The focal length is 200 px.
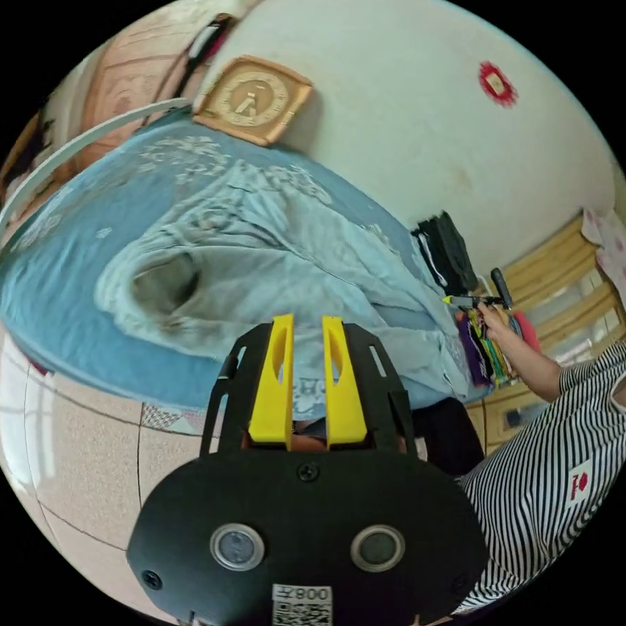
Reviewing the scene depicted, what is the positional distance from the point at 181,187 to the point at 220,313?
30.1 centimetres

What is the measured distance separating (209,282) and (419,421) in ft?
2.375

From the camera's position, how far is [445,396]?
510mm

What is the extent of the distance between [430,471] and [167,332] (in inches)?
9.41

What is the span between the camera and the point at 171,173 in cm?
29.5

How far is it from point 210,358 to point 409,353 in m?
0.414

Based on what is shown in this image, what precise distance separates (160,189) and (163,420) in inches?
26.20

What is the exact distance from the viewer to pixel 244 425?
0.060 metres

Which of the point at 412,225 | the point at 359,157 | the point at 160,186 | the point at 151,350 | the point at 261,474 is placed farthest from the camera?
the point at 412,225

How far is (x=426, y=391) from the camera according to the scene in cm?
43.7

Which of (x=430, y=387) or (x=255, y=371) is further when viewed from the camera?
(x=430, y=387)

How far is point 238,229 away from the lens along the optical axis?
316mm

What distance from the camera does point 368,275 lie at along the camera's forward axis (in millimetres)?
484

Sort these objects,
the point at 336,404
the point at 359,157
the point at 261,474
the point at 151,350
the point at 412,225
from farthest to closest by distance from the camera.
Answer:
the point at 412,225 > the point at 359,157 > the point at 151,350 > the point at 336,404 > the point at 261,474

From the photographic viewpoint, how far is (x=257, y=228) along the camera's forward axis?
13.26 inches

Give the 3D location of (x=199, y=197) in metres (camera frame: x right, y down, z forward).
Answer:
(-0.220, -0.232, 0.312)

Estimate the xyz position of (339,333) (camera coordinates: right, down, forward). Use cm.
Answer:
(1.5, 1.1, 10.6)

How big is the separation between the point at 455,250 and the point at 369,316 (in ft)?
2.313

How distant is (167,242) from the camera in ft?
0.778

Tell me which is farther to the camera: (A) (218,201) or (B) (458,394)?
(B) (458,394)

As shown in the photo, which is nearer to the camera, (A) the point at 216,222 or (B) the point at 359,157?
(A) the point at 216,222

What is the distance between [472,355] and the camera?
2.490ft

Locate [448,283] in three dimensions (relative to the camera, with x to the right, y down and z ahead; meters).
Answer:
(0.635, -0.146, 0.787)
